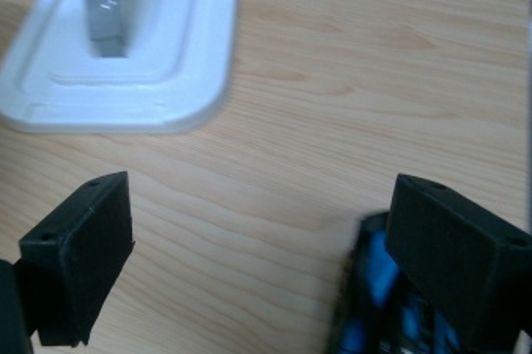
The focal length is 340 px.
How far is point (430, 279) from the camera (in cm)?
8.3
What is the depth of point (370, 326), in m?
0.13
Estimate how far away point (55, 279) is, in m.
0.07
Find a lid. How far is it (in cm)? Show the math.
Pixel: (120, 70)
Endpoints: (2, 60), (230, 60)
Size in the image = 230 - 2 = 228 px
Physical size: about 17.1 cm
Distance from the camera = focal length * physical size / size in the image = 340 * 17.1 / 228 = 25.5 cm
